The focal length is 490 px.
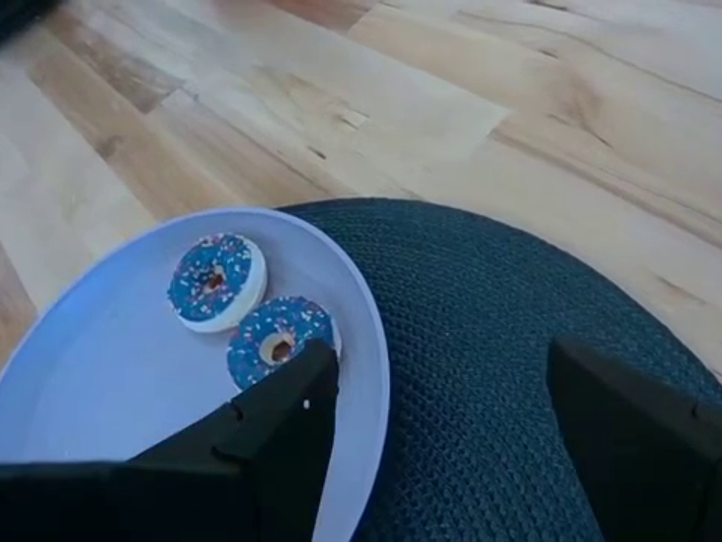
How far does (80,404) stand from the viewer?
0.800 ft

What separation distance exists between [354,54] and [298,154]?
3.35 inches

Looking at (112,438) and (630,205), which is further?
(112,438)

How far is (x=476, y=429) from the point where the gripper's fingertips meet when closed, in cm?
8.6

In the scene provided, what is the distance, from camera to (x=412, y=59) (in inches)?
11.80

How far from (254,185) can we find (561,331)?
0.19m

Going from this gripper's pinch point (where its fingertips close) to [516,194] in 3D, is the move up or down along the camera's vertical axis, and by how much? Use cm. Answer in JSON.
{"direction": "up", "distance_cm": 5.5}

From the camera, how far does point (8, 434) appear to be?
0.23 m

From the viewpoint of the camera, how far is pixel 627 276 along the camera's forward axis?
7.50 inches

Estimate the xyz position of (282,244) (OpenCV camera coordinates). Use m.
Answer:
(-0.037, -0.013, 0.237)

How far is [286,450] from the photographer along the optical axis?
73 mm

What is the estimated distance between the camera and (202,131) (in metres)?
0.34

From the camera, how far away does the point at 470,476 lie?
0.567ft

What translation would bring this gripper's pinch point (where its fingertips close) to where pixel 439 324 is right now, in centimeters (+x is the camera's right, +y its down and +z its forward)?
(1.5, 0.4, 9.8)

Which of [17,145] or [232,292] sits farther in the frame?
[17,145]

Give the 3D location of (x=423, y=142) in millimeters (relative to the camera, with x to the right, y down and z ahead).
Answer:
(34, -69, 263)

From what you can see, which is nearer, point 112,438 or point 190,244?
point 112,438

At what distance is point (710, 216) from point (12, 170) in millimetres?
457

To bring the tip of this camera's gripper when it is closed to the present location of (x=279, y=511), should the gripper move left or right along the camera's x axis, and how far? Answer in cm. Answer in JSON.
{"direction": "left", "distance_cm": 3.0}

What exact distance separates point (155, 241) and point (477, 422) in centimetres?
18.2

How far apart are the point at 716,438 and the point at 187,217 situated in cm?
24.0

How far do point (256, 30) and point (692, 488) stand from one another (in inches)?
15.66

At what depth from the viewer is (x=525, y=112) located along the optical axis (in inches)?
9.85

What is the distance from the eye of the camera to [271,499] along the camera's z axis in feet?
0.22

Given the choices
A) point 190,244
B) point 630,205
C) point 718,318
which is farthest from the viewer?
point 190,244

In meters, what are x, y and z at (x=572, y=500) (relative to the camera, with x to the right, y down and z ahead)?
(0.070, 0.076, 0.155)

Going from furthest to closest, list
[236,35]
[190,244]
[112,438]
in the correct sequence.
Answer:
[236,35]
[190,244]
[112,438]
